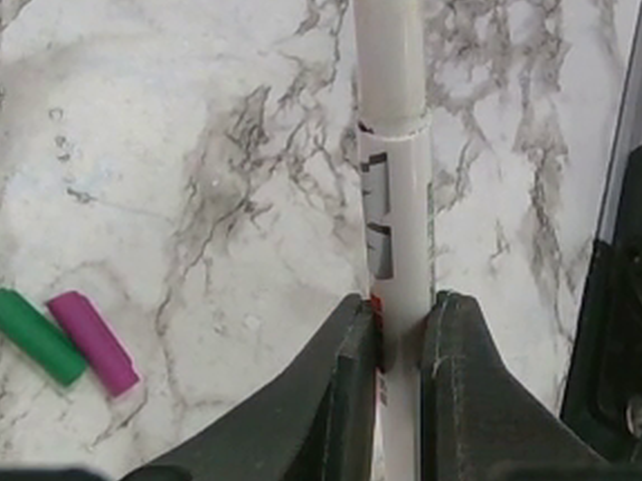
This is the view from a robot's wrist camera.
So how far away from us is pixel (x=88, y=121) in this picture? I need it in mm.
Approximately 371 millimeters
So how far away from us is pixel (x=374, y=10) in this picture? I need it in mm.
Approximately 104 millimeters
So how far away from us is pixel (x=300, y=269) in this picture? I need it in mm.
Approximately 393 millimeters
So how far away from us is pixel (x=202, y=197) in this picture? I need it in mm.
Approximately 383 millimeters
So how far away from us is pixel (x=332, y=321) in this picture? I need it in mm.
Approximately 134 millimeters
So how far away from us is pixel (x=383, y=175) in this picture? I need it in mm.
Approximately 121 millimeters
